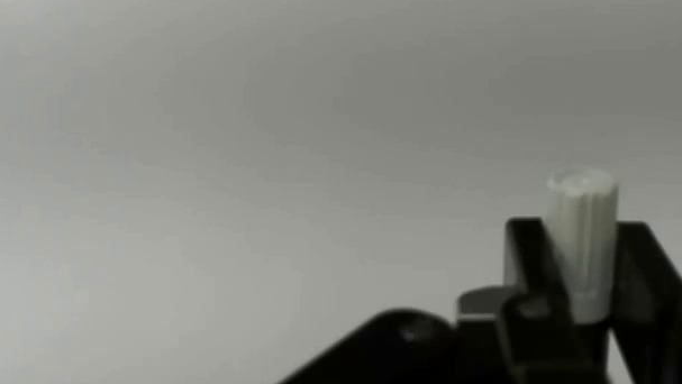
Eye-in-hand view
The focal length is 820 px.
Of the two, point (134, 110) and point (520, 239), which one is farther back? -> point (134, 110)
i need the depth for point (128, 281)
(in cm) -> 36.1 cm
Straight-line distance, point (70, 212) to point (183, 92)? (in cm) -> 8.1 cm
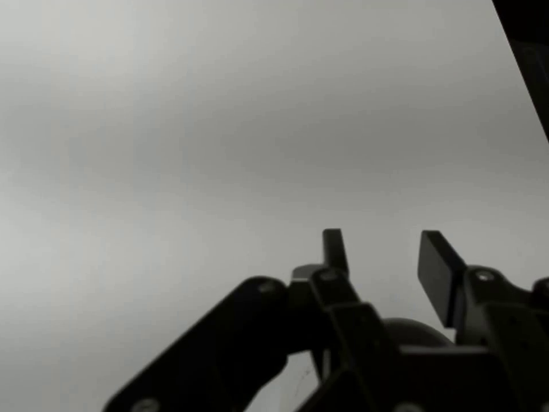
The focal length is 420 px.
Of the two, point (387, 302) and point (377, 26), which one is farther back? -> point (377, 26)
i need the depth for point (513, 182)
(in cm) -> 42.4 cm
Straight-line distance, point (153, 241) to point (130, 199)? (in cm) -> 3.9 cm
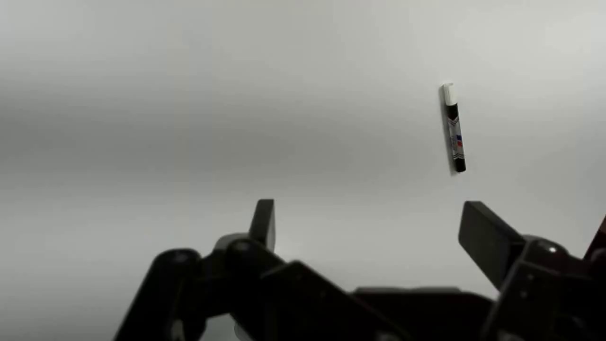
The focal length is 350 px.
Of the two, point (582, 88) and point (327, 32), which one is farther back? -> point (582, 88)
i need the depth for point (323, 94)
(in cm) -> 47.8 cm
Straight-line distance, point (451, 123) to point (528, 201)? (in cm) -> 23.1 cm
